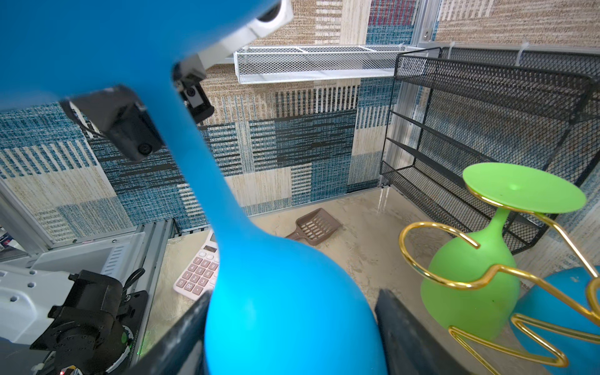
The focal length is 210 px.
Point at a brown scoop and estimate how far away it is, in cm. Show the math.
Location: (315, 226)
Opposite edges: (300, 216), (323, 241)
Span in pixels = √((323 - 300)² + (241 - 216)²) = 34 px
Real span ≈ 9.3 cm
Distance = focal length × real span / span in pixels = 210 × 9.3 / 34 = 57.4 cm
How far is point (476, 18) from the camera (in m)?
0.448
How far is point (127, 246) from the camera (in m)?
0.536
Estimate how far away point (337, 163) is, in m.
0.703
